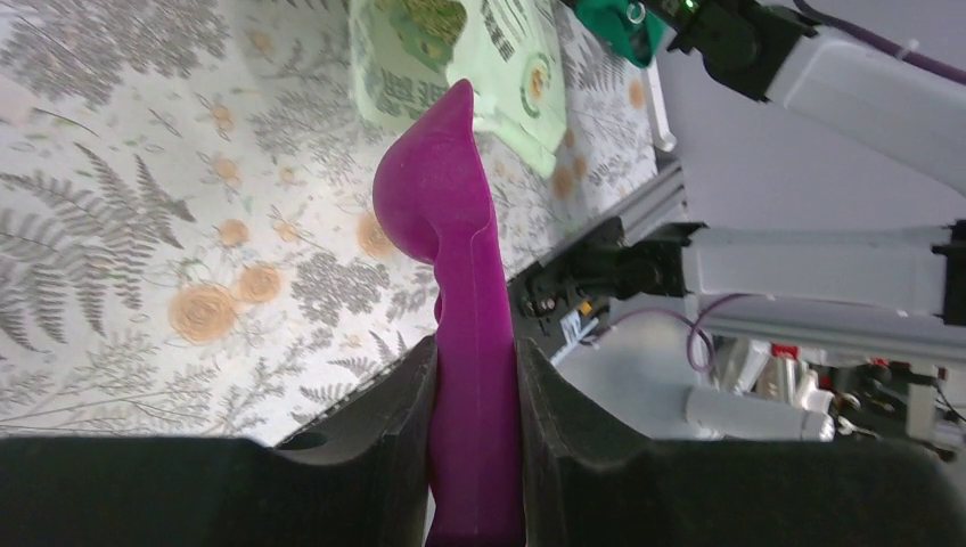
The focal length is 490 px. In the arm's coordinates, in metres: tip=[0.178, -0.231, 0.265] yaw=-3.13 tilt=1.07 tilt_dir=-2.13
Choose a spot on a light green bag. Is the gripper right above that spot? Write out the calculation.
Light green bag: pixel (414, 54)
Spot straight below the gripper: (215, 294)
Offset right in the picture ≈ 0.089 m
Offset up in the picture ≈ 0.156 m
Picture right, in the arm's axes = (cos(yaw), sin(yaw)) = (cos(-3.13), sin(-3.13)) = (-1.000, -0.012)
Picture up, in the arm's axes = (-sin(yaw), cos(yaw)) = (0.012, -1.000)
Move = offset right * picture right + offset up * picture up = 0.089 * (-1.000, -0.012) + 0.156 * (0.012, -1.000) = (-0.087, -0.157) m
Goal = tip + move = (0.178, -0.231) + (-0.087, -0.157) = (0.091, -0.388) m
Length of the move = sqrt((-0.087)^2 + (-0.157)^2) = 0.179 m
Lined up (within 0.02 m)? 0.179 >= 0.02, so no
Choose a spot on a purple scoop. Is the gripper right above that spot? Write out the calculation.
Purple scoop: pixel (431, 187)
Spot straight below the gripper: (215, 294)
Offset right in the picture ≈ 0.010 m
Offset up in the picture ≈ 0.051 m
Picture right, in the arm's axes = (cos(yaw), sin(yaw)) = (cos(-3.13), sin(-3.13)) = (-1.000, -0.012)
Picture up, in the arm's axes = (-sin(yaw), cos(yaw)) = (0.012, -1.000)
Move = offset right * picture right + offset up * picture up = 0.010 * (-1.000, -0.012) + 0.051 * (0.012, -1.000) = (-0.009, -0.051) m
Goal = tip + move = (0.178, -0.231) + (-0.009, -0.051) = (0.169, -0.282) m
Length of the move = sqrt((-0.009)^2 + (-0.051)^2) = 0.052 m
Lined up (within 0.02 m)? 0.052 >= 0.02, so no
